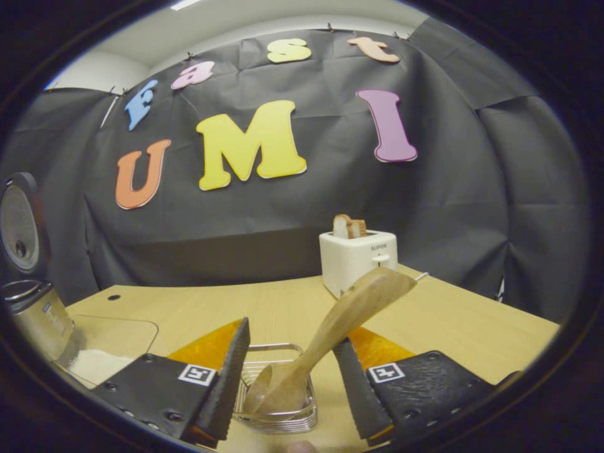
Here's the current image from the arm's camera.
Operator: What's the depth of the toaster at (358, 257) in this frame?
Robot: 376 mm
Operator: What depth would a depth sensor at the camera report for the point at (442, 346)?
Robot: 203 mm
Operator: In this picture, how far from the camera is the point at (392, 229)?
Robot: 603 mm
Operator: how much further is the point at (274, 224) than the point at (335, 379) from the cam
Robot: 414 mm
